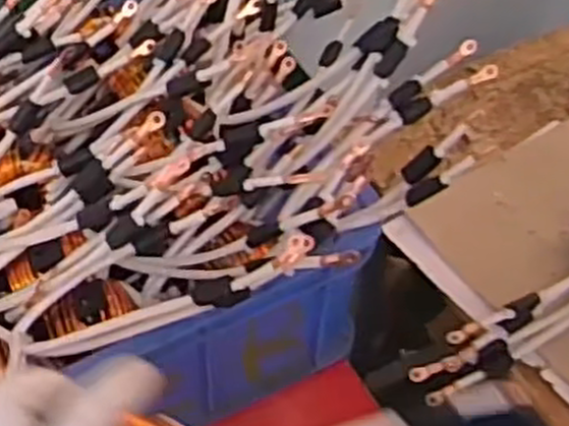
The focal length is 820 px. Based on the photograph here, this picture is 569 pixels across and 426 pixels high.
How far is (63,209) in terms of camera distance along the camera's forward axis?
67.8cm

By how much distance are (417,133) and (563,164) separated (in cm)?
16.4

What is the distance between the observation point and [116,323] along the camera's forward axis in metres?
0.627

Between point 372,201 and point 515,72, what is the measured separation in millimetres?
425

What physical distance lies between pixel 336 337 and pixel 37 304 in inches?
12.75

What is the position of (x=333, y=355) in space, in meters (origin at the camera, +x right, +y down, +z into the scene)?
(0.047, 0.148, 0.843)

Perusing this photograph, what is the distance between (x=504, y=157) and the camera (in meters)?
0.975

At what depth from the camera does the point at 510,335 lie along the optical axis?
77.4 cm

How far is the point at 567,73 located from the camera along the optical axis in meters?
1.072

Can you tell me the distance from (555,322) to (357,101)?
11.90 inches

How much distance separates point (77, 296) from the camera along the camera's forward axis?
2.131ft

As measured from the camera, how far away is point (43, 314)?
658mm

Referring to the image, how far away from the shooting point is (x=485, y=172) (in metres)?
0.955

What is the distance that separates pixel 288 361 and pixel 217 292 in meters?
0.233

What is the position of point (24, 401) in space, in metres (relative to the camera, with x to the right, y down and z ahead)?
(-0.111, 0.080, 0.331)

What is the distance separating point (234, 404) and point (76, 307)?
23.2 cm

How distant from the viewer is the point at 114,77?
0.801 m

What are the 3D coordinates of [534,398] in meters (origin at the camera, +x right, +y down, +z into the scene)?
(0.228, 0.175, 0.789)
